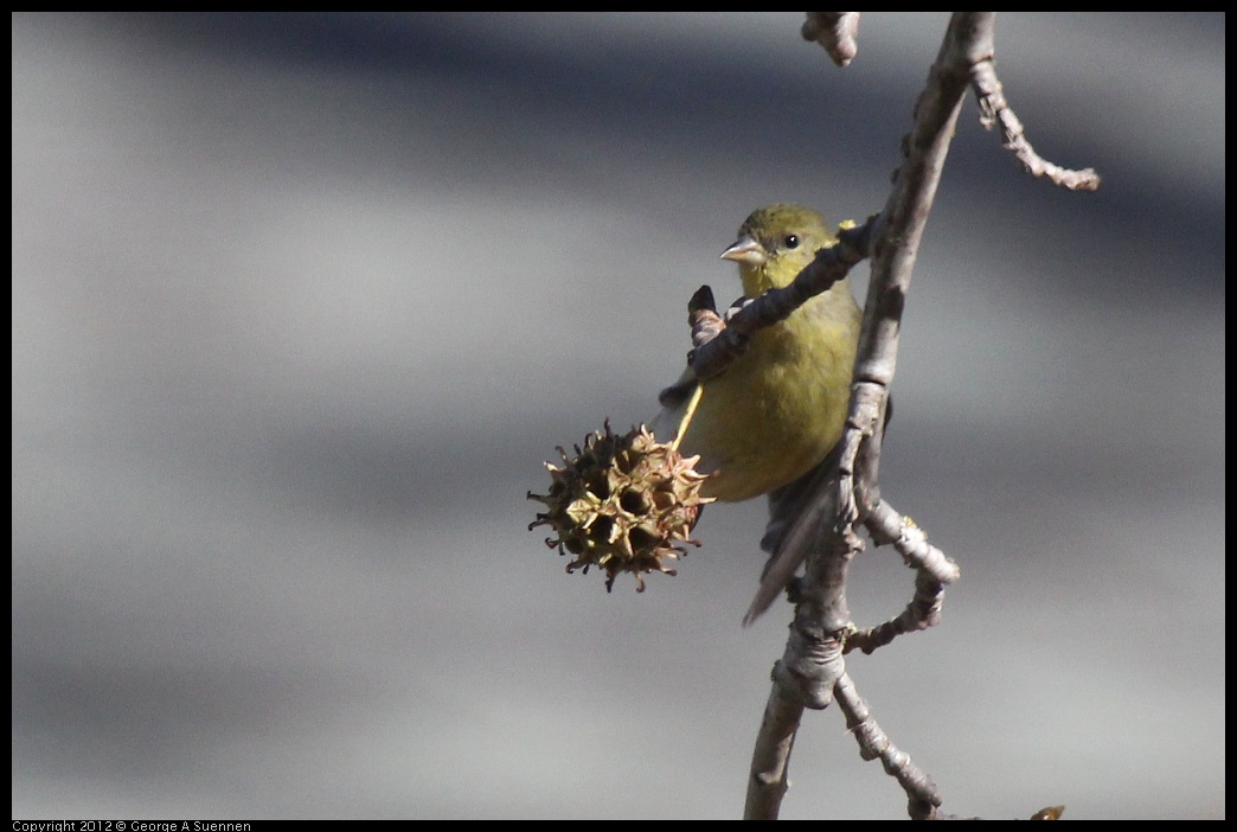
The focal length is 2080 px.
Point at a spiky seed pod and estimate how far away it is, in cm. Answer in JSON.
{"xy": [622, 504], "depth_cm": 35.5}
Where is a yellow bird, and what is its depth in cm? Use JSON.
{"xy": [775, 369], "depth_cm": 47.4}
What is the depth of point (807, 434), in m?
0.473
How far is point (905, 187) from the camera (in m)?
0.306
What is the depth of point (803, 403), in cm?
47.1
